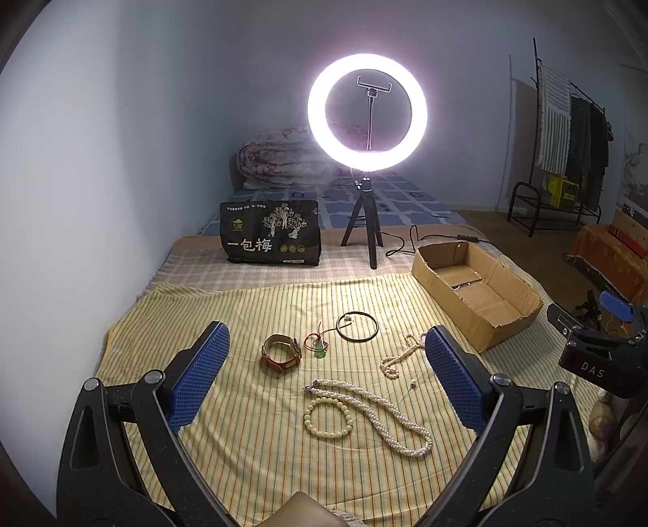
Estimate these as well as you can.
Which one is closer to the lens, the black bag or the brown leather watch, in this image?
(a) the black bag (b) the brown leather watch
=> (b)
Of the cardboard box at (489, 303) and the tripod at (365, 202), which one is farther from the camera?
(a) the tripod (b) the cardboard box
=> (a)
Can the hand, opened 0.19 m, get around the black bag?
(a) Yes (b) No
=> (a)
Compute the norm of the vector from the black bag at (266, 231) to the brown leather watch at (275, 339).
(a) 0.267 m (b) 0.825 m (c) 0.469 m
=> (a)
